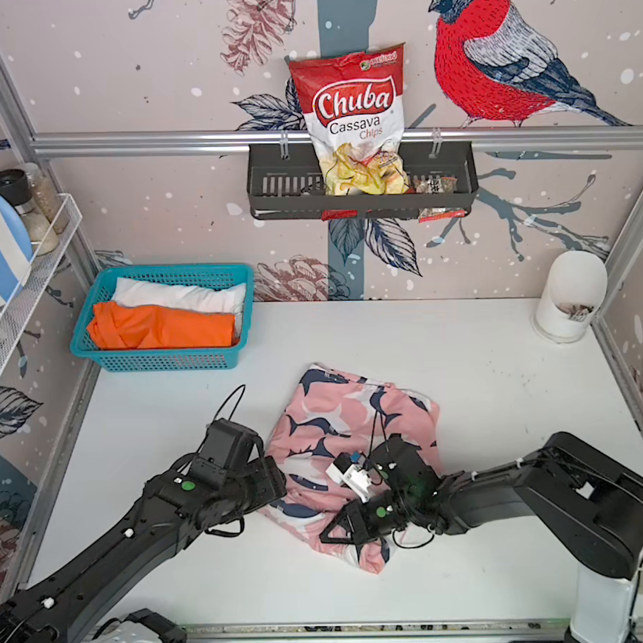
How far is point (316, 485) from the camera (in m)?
0.935
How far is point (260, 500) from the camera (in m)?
0.757
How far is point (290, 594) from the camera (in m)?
0.877
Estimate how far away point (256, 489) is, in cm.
76.3
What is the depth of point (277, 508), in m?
0.837
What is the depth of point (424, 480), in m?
0.768
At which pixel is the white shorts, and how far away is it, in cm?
(230, 301), 113.9 cm
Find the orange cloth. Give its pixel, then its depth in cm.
(111, 325), 108.1 cm
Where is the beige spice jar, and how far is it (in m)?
(45, 195), 0.865 m
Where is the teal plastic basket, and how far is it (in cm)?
(178, 317), 111.8 cm
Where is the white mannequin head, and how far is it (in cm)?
(577, 278), 110.0 cm
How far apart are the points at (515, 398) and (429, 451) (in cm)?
25.6
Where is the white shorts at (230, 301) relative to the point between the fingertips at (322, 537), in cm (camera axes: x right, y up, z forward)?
-20.7, 42.1, 27.3
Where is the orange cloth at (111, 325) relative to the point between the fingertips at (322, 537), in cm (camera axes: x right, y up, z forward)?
-44.6, 36.7, 21.5
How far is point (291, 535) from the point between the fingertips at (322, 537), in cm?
5.5
